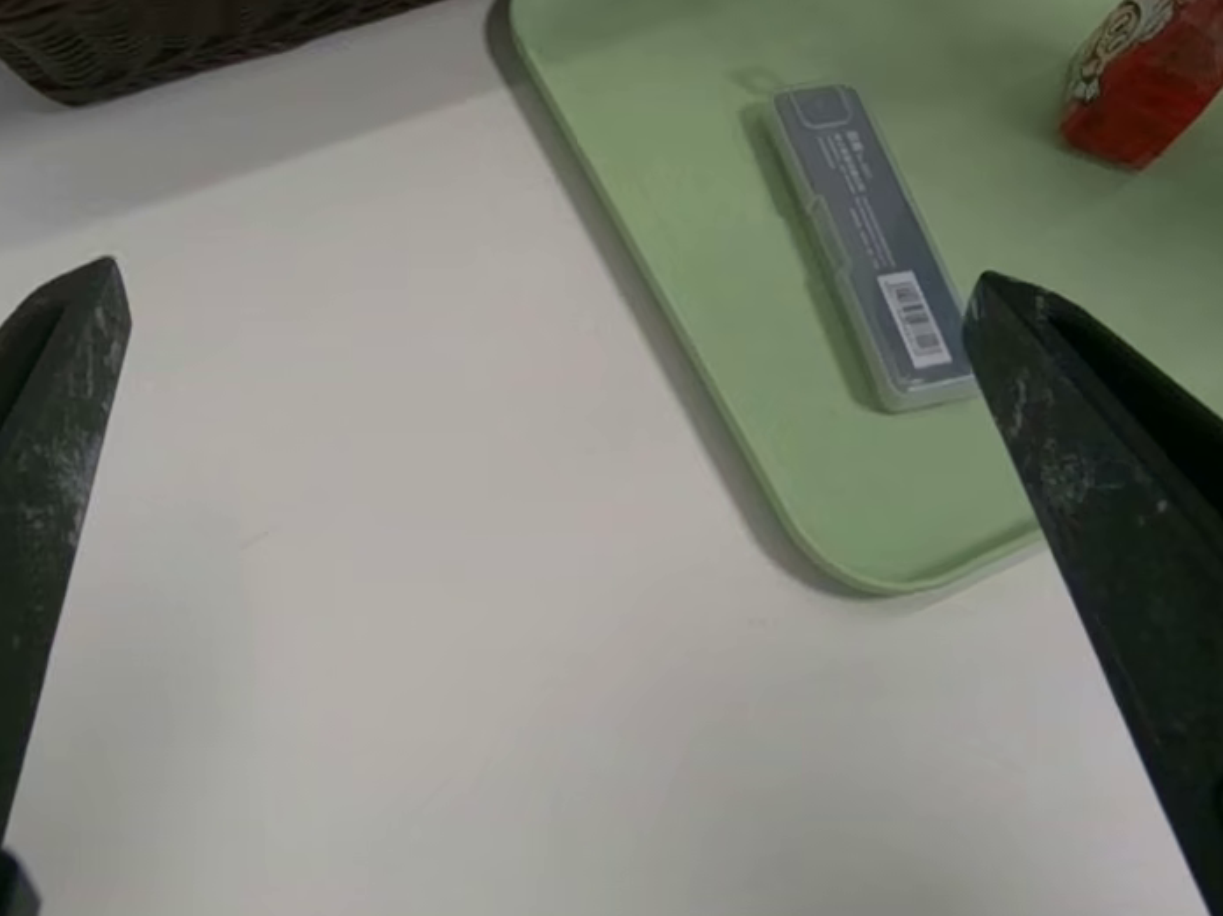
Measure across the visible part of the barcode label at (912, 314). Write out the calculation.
Real size: about 3.2 cm
Opposite edges: (896, 275), (934, 365)
Size in pixels = sqrt((934 - 896)^2 + (365 - 275)^2) = 98 px
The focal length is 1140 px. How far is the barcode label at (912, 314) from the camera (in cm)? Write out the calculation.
Distance = focal length * real size / size in pixels = 1140 * 3.2 / 98 = 37.2 cm
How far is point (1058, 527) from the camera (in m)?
0.106
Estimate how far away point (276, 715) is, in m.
0.322
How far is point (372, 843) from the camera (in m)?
0.307
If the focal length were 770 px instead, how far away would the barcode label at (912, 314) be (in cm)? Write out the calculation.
Distance = focal length * real size / size in pixels = 770 * 3.2 / 98 = 25.1 cm
